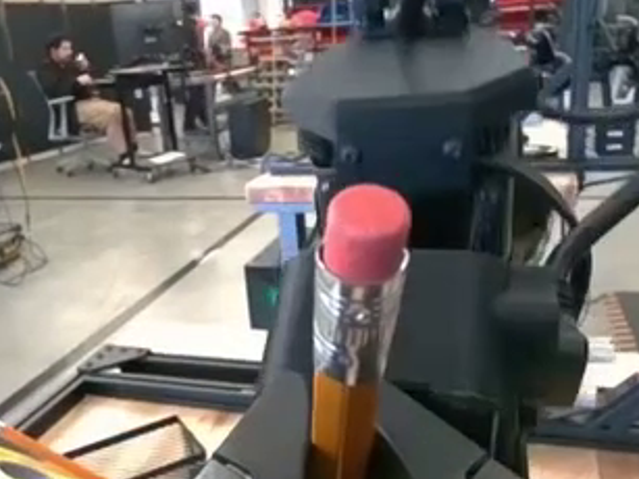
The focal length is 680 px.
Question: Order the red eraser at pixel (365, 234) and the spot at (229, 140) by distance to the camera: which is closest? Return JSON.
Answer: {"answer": "red eraser at pixel (365, 234)"}

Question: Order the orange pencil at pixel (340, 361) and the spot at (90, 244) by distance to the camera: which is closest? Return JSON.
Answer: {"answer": "orange pencil at pixel (340, 361)"}

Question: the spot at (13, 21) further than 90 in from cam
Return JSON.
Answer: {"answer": true}

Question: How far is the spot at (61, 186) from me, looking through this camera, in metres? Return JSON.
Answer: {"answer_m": 5.267}

